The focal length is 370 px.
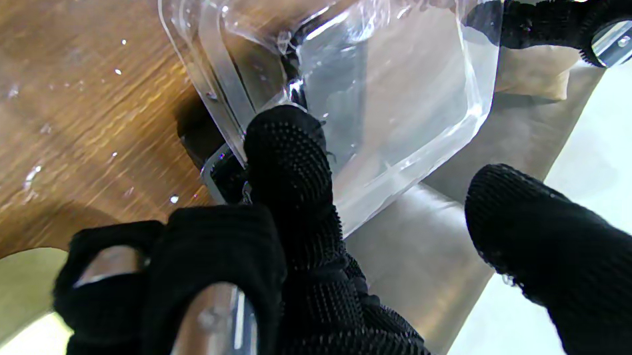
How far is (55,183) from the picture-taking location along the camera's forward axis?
0.508 ft

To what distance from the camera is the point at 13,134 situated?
129 millimetres

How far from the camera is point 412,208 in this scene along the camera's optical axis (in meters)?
0.51

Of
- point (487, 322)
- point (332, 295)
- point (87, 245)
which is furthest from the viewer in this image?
point (487, 322)

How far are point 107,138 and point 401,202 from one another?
0.42 meters

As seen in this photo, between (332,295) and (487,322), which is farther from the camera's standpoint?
(487,322)

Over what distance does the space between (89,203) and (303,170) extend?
0.504 feet

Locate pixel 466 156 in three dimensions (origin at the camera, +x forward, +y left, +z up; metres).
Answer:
(0.555, -0.220, 0.031)

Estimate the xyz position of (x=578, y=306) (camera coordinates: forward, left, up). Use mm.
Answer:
(66, -44, -22)

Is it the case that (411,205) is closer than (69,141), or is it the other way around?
(69,141)

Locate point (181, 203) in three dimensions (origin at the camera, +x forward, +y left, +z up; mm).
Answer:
(239, 90, -17)

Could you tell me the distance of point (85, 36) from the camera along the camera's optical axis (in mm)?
131

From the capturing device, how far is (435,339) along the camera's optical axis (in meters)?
0.44

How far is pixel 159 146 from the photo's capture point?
7.68 inches

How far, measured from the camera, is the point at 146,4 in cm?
14.5

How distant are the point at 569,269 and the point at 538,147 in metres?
0.57

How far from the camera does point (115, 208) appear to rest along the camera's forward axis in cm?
19.2

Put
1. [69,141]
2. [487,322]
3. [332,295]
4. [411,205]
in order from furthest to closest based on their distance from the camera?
[411,205], [487,322], [69,141], [332,295]

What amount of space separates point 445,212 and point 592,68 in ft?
1.25

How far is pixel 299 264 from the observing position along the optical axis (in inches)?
3.10

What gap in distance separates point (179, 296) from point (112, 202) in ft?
0.56

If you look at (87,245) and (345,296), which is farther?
(345,296)

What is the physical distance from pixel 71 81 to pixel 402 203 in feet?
1.46
